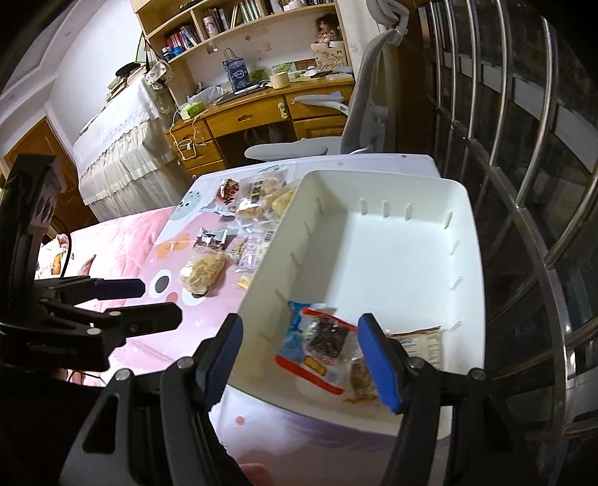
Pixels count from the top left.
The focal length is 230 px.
In this image, the depth of the wooden desk near (261, 108) is roughly 100.3 cm.
The white bin near (392, 247) sits deeper in the scene than pixel (326, 348), by 8.5 cm.
Between the nutty snack near (360, 378) and pixel (326, 348), the distance is 5.2 cm.
Of the grey office chair near (358, 112) and the nutty snack near (360, 378), the more distant from the viewpoint is the grey office chair.
The scene depth at pixel (375, 328) is 10.3 cm.
Seen from the camera, of pixel (263, 354) and pixel (331, 79) the further one is pixel (331, 79).
